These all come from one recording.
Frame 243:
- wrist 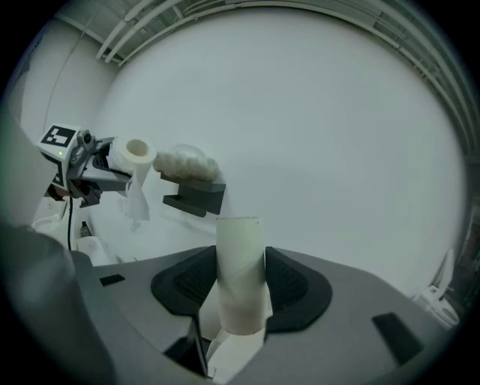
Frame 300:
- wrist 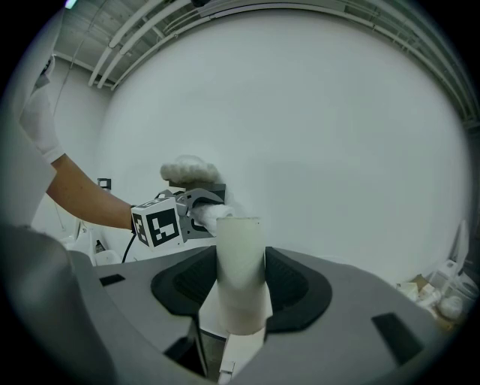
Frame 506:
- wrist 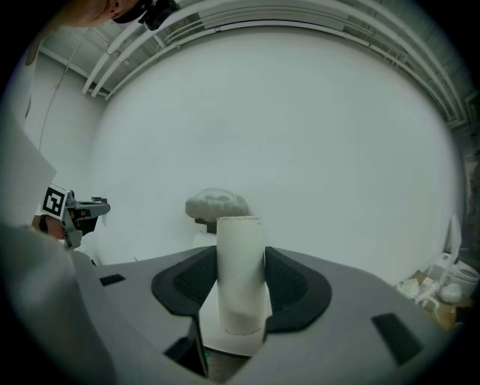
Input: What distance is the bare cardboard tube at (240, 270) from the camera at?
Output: 3.8 inches from the camera.
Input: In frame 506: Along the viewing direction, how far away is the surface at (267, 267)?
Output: It's about 3.9 inches away.
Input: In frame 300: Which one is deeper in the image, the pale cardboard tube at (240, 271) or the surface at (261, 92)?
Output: The surface at (261, 92) is farther.
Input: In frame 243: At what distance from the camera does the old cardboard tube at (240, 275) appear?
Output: Roughly 3.3 inches.
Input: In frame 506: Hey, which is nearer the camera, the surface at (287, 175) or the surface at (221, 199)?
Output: The surface at (221, 199) sits closer.
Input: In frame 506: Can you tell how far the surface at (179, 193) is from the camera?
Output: That's 16.8 inches.
